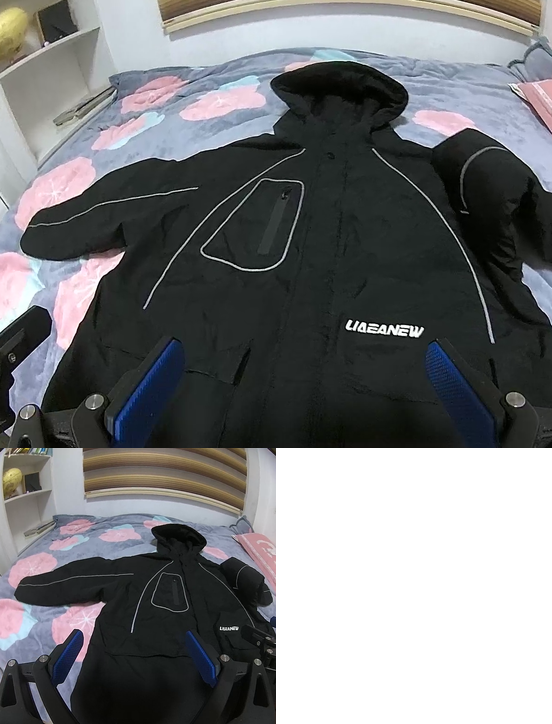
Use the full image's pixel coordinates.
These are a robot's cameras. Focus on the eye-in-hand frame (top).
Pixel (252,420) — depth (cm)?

It's roughly 19.3 centimetres from the lens.

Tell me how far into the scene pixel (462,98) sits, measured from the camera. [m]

Around 0.612 metres.

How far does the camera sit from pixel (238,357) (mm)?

232 millimetres.

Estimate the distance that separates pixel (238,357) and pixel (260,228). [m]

Roughly 0.161 metres in a straight line.

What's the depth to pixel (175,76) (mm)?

Depth: 954 millimetres.

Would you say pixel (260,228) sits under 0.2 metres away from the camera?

No.

